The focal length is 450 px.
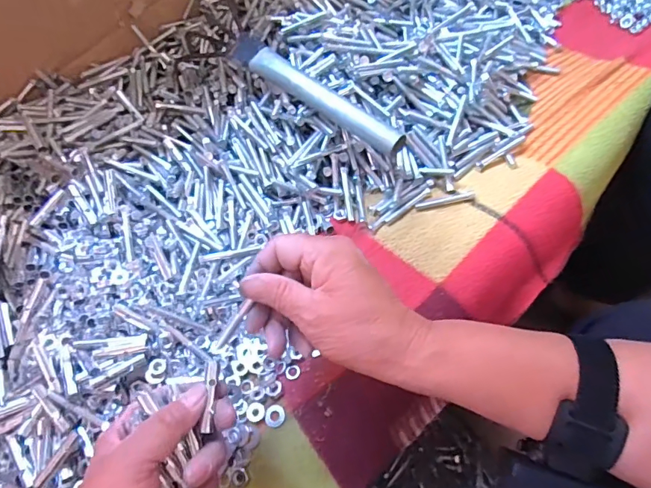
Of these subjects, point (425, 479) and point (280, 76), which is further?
point (425, 479)

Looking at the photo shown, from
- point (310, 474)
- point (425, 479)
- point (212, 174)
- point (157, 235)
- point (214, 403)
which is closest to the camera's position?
point (214, 403)

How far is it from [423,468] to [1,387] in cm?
45.2

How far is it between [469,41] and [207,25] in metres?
0.318

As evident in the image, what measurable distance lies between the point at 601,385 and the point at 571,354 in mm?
21

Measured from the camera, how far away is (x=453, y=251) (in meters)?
0.412

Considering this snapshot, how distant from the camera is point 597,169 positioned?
46.1 centimetres

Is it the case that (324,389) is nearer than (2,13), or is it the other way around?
(324,389)

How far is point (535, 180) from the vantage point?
44.4cm

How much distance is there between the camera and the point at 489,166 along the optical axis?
0.465m

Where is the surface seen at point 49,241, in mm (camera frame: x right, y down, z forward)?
(-264, -3, 427)

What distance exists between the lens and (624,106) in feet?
1.570

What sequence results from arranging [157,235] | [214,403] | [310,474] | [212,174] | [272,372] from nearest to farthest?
[214,403] → [310,474] → [272,372] → [157,235] → [212,174]

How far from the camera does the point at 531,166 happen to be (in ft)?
1.500

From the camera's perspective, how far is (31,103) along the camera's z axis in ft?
1.617

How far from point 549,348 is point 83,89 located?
0.531 metres

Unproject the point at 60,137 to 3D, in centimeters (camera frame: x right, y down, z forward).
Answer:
(-27.4, -11.0, 46.0)

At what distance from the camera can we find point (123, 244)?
414mm

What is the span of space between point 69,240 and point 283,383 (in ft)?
0.777

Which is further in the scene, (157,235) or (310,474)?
(157,235)

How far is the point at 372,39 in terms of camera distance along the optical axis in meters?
0.486

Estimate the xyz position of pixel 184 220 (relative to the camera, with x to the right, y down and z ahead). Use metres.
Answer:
(-0.142, -0.024, 0.447)

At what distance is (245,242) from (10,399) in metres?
0.236
